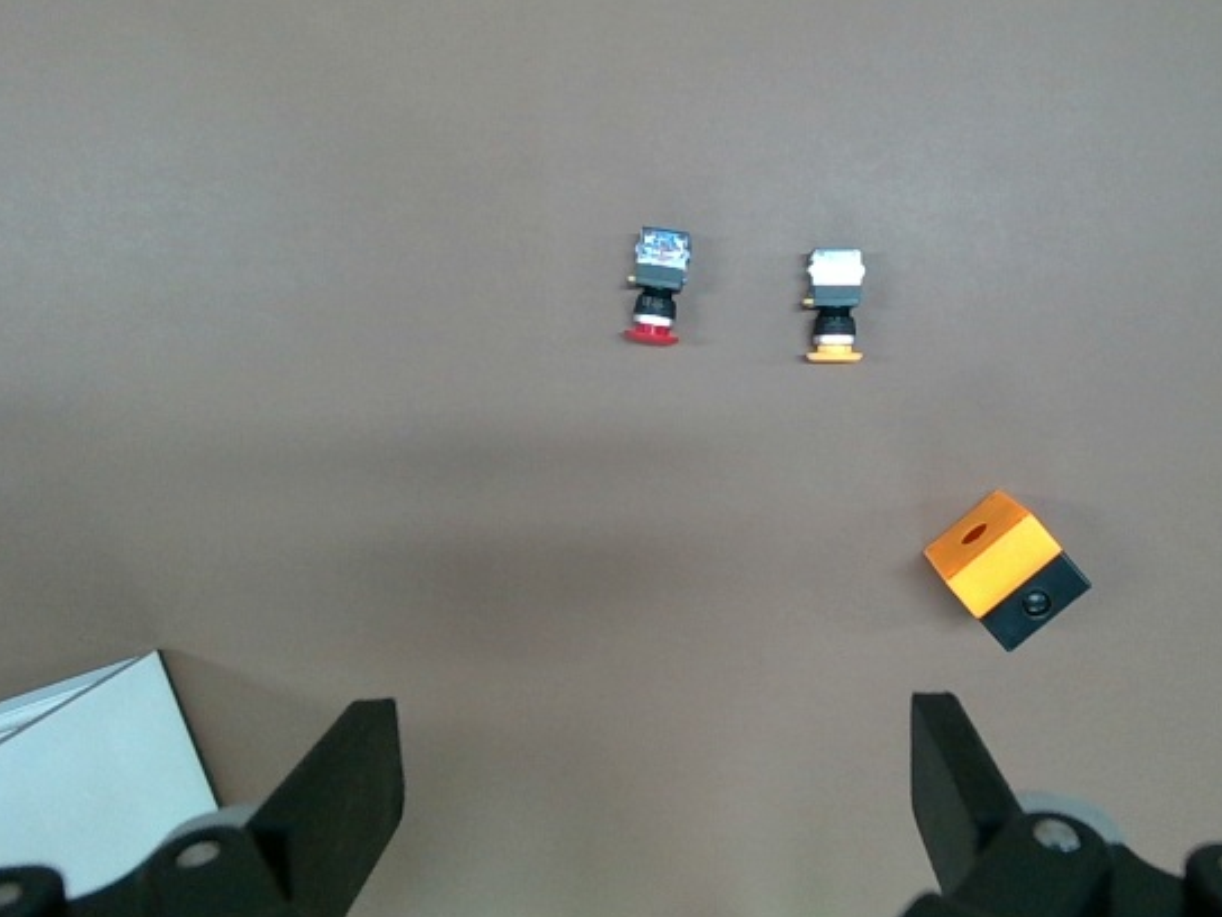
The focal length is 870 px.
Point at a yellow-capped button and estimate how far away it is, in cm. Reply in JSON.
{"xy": [836, 302], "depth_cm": 60.0}
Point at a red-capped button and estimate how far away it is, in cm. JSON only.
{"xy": [657, 286], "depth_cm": 60.0}
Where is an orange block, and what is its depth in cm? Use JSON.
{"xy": [1005, 567], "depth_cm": 56.6}
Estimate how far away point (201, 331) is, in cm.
63.8
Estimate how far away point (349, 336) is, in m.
0.636
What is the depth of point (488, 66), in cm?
61.2
